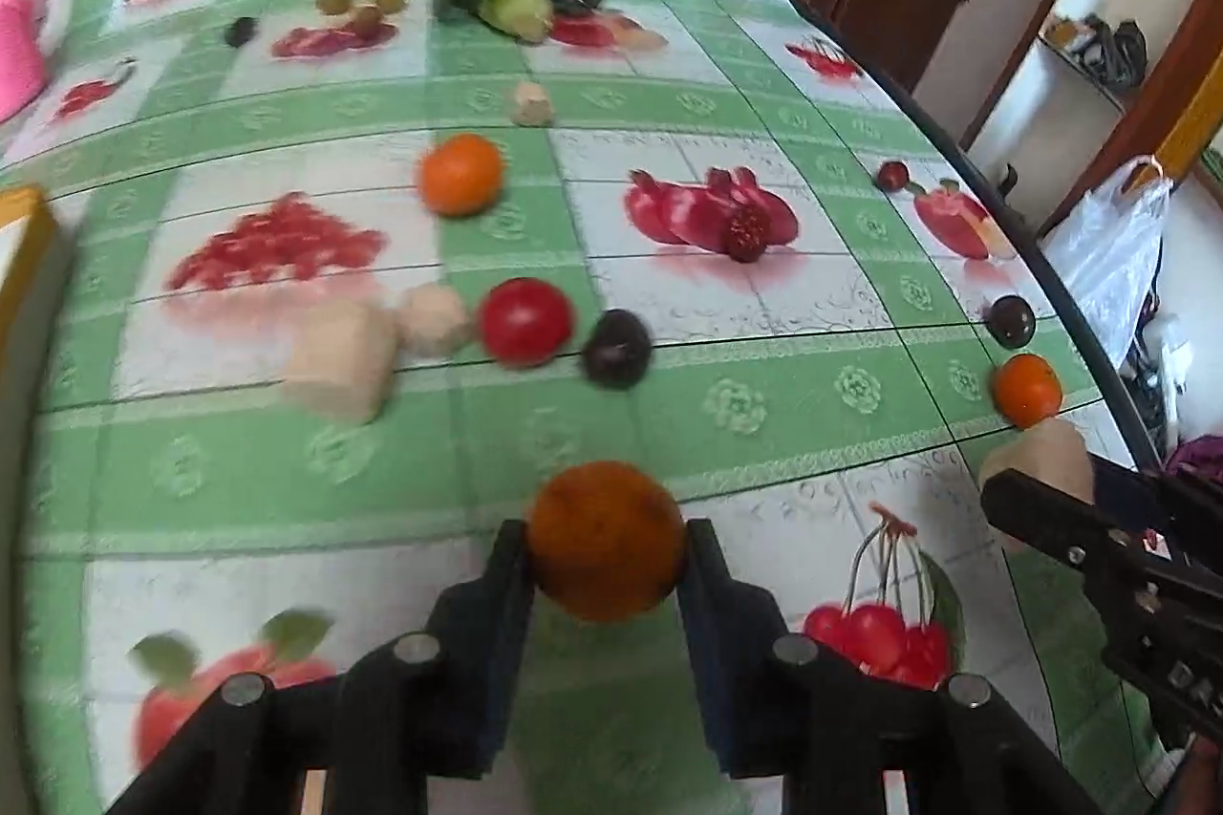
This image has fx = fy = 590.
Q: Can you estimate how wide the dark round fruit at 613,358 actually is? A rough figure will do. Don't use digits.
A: Twenty-two millimetres
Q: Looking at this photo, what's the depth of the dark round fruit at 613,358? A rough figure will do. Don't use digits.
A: One hundred ninety millimetres
